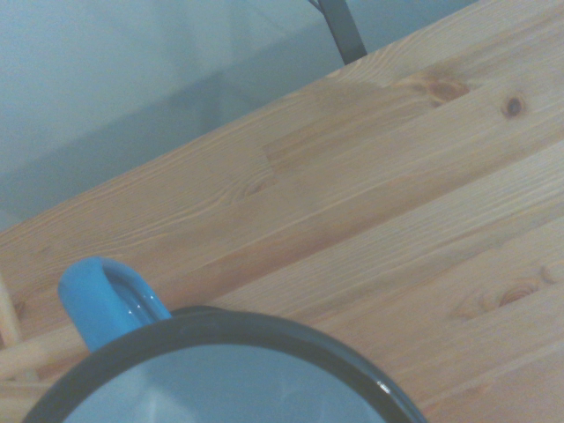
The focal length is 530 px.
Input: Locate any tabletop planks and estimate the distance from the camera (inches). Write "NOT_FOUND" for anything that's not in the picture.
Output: 397,194, 19.1 inches
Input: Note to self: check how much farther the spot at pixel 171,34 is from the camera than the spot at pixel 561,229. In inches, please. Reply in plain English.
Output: My estimate is 13.5 inches.
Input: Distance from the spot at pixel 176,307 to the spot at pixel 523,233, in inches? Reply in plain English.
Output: 12.2 inches or so.
